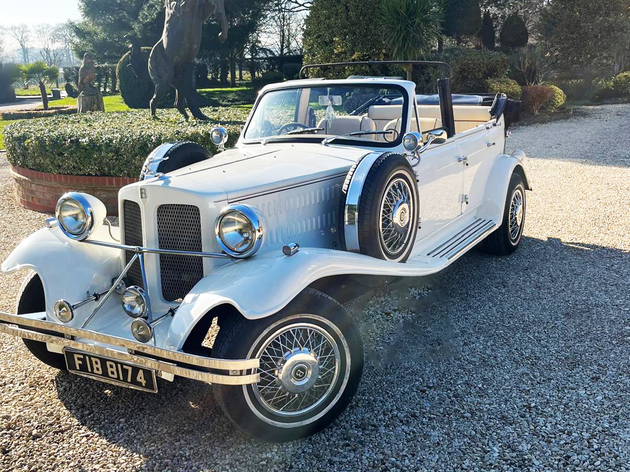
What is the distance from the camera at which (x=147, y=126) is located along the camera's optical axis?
941 centimetres

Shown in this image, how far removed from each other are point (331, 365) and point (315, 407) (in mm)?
253

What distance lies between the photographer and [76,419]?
11.5 feet

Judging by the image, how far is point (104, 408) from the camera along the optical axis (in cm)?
361

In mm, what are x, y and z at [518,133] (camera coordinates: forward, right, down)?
(15654, 5276, -2669)

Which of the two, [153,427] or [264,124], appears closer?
[153,427]

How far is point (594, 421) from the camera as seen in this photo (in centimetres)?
346

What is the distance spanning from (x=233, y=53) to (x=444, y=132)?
28.3 meters

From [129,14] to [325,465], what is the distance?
3307 centimetres

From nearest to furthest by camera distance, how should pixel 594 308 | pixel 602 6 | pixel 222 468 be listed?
pixel 222 468
pixel 594 308
pixel 602 6

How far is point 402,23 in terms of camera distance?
52.1 ft

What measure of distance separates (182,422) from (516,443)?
1881 millimetres

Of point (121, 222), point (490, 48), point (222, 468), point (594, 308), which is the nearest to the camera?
point (222, 468)

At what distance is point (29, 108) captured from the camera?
24392 millimetres

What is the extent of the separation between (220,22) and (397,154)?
347 inches

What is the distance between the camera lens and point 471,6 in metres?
24.3

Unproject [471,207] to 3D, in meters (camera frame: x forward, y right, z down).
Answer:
(5.94, 1.54, -0.28)

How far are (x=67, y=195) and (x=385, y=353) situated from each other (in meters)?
2.50

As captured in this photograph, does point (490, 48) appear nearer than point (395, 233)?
No

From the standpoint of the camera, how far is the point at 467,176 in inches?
226

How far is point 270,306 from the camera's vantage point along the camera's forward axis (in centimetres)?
297

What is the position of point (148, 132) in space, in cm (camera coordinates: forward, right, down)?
(809, -230, -143)
